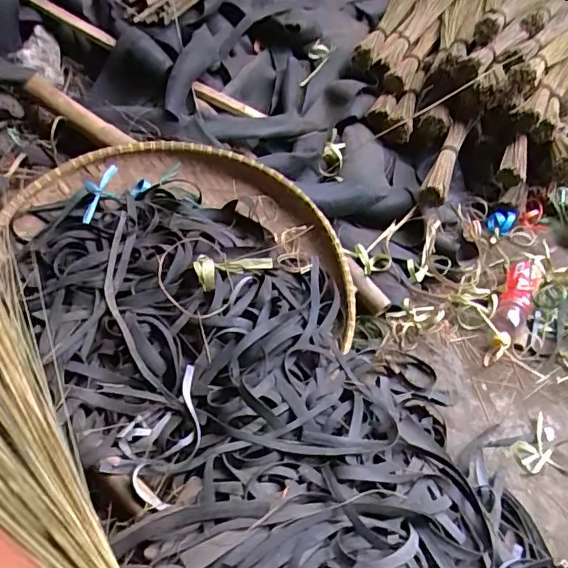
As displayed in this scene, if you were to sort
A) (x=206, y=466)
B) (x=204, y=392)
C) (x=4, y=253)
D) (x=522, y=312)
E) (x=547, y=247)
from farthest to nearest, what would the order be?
(x=547, y=247) → (x=522, y=312) → (x=4, y=253) → (x=204, y=392) → (x=206, y=466)

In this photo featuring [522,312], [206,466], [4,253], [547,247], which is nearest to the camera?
[206,466]

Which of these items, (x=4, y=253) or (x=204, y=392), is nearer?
(x=204, y=392)

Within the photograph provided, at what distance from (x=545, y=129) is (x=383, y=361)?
608mm

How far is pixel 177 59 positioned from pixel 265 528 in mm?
885

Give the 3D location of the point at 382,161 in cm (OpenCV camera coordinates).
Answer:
(19.2, -23.8, 102.1)

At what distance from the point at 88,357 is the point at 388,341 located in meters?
0.463

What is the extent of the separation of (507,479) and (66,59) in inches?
41.15

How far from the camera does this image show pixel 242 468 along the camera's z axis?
62.3 centimetres

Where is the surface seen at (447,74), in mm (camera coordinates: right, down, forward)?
(340, -437, 1092)

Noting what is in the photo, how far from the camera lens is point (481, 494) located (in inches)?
26.98

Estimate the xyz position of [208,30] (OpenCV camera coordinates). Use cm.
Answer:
(-17.0, -57.0, 117.9)

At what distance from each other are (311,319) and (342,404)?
0.131m

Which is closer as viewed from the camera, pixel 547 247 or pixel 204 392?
pixel 204 392

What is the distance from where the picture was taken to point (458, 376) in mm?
830

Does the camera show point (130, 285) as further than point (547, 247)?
No

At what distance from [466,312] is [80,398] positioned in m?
0.636

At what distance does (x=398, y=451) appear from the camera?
0.696 metres

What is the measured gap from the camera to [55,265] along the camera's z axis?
775 millimetres

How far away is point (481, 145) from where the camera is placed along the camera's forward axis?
1.153 m

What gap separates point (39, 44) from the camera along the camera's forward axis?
0.965 metres

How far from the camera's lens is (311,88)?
117.2 centimetres

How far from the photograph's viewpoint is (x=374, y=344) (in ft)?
2.829
